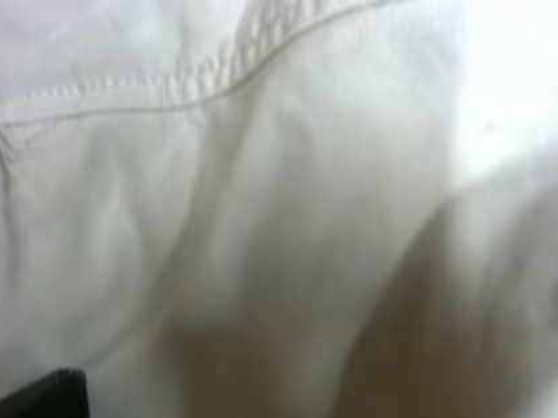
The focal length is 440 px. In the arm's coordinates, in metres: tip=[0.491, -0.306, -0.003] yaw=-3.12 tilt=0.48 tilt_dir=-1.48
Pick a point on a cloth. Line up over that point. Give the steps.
Cloth: pixel (334, 214)
Where the gripper would land: (289, 384)
Error right in the picture ≈ 0.011 m
Error up in the picture ≈ 0.041 m
Picture right, in the arm's axes = (cos(yaw), sin(yaw)) = (cos(-3.12), sin(-3.12)) = (-1.000, -0.022)
Picture up, in the arm's axes = (-sin(yaw), cos(yaw)) = (0.022, -1.000)
Move = error right × picture right + error up × picture up = 0.011 × (-1.000, -0.022) + 0.041 × (0.022, -1.000) = (-0.010, -0.041) m
Goal = tip + move = (0.491, -0.306) + (-0.010, -0.041) = (0.481, -0.347) m
Length of the move = √((-0.010)² + (-0.041)²) = 0.042 m
Lined up already (within 0.02 m)? 0.042 ≥ 0.02, so no
